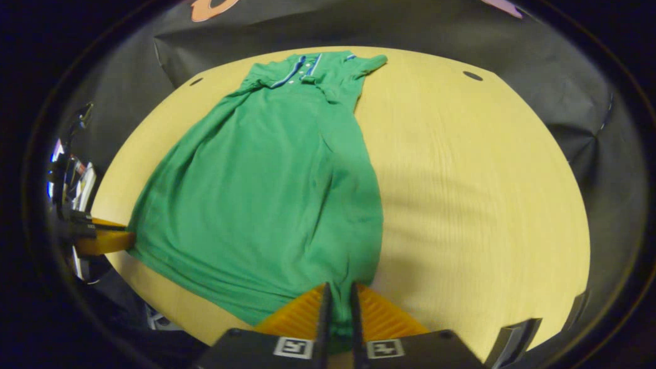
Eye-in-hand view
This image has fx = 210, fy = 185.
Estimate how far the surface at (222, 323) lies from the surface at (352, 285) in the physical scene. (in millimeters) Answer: That's roughly 132 millimeters.
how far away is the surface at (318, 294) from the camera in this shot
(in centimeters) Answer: It's 11.6 centimeters away.
